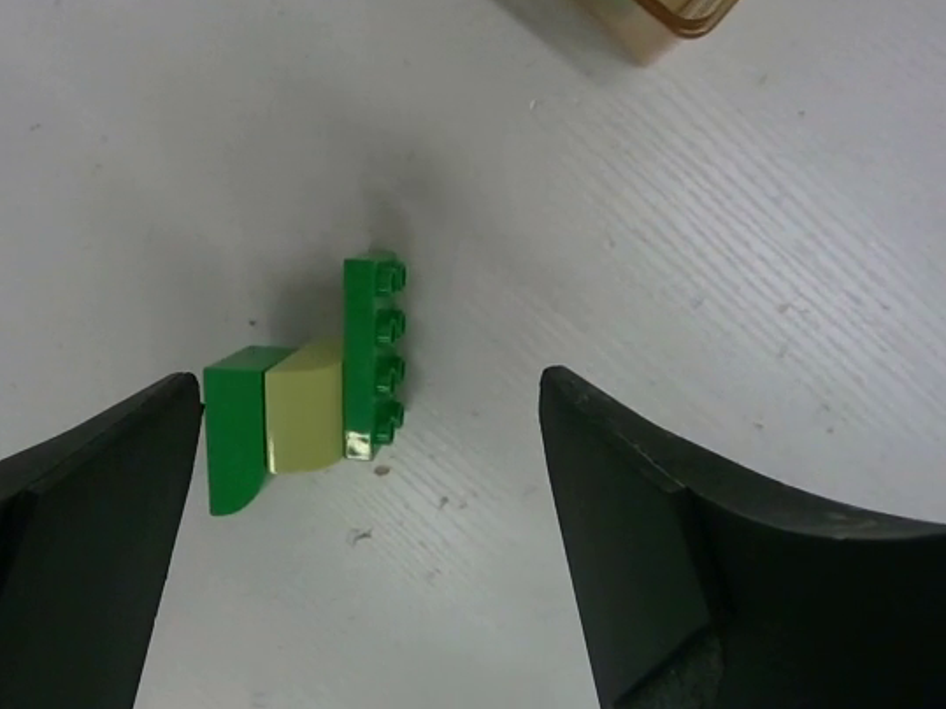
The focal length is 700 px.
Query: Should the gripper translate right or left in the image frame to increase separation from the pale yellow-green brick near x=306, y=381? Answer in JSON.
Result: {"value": "right"}
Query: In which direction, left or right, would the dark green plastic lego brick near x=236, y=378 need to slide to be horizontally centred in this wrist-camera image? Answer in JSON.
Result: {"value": "right"}
